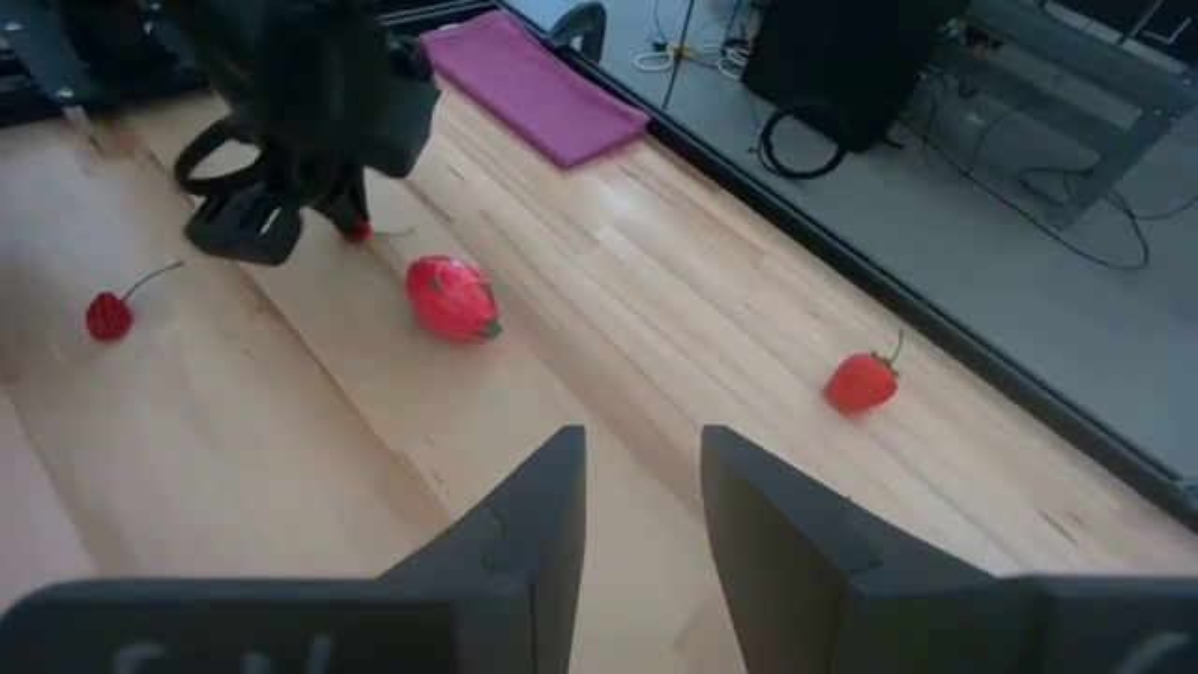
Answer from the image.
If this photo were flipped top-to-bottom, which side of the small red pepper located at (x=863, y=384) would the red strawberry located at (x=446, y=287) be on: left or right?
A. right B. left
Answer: B. left
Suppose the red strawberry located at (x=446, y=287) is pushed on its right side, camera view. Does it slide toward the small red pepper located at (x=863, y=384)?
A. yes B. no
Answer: B. no
